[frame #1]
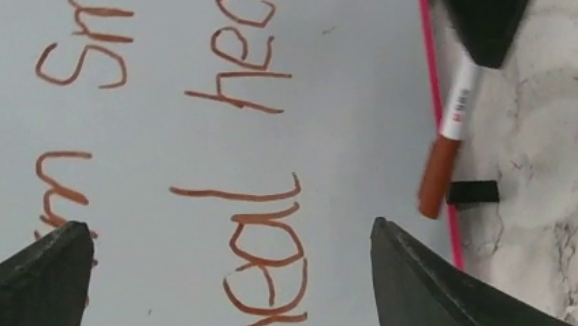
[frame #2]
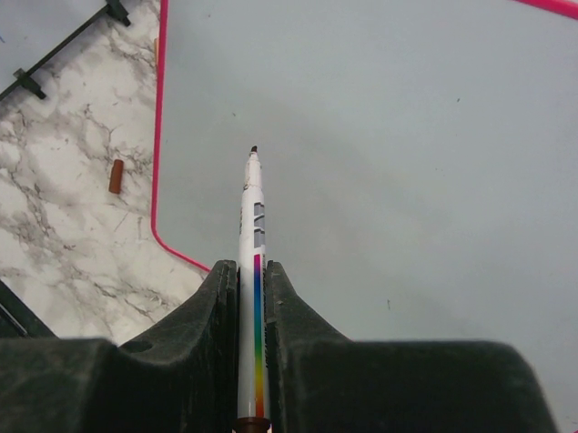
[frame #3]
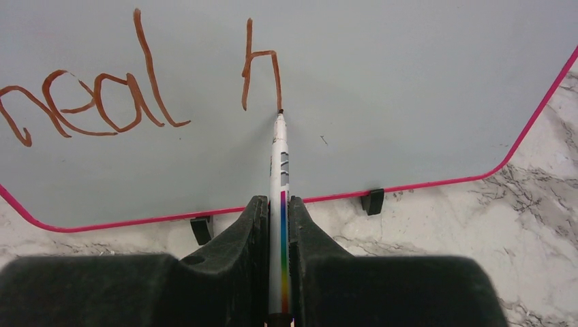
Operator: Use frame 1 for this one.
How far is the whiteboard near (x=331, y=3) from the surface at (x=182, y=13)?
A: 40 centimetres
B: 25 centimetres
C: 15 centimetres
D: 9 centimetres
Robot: D
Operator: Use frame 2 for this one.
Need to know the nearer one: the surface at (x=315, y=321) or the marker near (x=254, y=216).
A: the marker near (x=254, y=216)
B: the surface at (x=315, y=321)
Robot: B
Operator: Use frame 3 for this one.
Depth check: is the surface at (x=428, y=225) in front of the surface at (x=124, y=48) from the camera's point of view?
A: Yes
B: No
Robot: B
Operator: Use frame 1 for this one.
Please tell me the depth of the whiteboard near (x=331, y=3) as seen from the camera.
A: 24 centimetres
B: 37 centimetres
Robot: B
